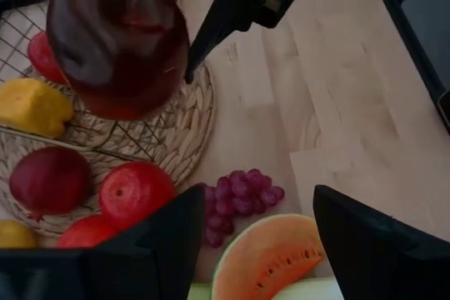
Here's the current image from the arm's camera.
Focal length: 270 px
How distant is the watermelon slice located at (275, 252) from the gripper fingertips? The fingertips are 7.2 inches from the watermelon slice located at (275, 252).
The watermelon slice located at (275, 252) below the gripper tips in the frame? Yes.
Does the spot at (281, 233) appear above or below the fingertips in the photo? In the photo, the spot at (281, 233) is below the fingertips.
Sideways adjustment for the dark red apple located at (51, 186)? Estimate: 8.6 inches to the left.
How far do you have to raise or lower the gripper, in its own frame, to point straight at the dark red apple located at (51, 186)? The TCP, moving up or down in the gripper's frame to center on the dark red apple located at (51, 186), needs to go 3.2 inches down.
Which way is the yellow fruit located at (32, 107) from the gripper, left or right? For the yellow fruit located at (32, 107), it's left.
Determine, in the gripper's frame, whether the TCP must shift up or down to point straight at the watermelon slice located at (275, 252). For pointing at the watermelon slice located at (275, 252), the required vertical shift in the gripper frame is down.
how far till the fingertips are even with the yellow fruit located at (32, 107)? About 9.6 inches.
